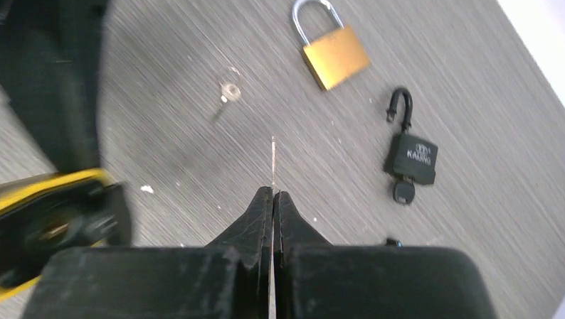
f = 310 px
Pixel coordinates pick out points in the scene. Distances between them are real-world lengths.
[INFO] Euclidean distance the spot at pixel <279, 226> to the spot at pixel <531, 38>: 54.5 cm
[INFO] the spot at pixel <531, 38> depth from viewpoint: 45.0 cm
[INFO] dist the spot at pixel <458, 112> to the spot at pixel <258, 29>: 28.1 cm
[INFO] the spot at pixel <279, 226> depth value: 9.7 cm
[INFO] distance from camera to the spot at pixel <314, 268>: 3.3 cm
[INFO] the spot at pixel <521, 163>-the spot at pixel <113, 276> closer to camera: the spot at pixel <113, 276>
